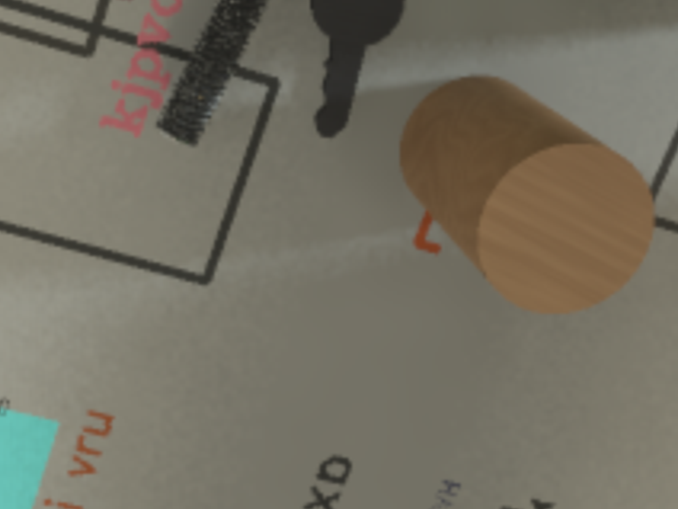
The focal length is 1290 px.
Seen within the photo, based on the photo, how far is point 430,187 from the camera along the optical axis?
0.253 meters

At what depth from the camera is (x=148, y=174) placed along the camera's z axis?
264 mm

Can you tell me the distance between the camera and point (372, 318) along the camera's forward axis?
0.940 ft

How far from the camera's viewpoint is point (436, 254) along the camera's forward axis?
0.933 ft

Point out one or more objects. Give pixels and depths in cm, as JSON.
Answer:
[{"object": "cylinder", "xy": [526, 193], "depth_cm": 22.5}, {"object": "bolt", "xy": [241, 4], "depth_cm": 24.5}, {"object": "key", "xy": [353, 27], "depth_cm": 25.9}]

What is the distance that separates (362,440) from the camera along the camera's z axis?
0.974ft
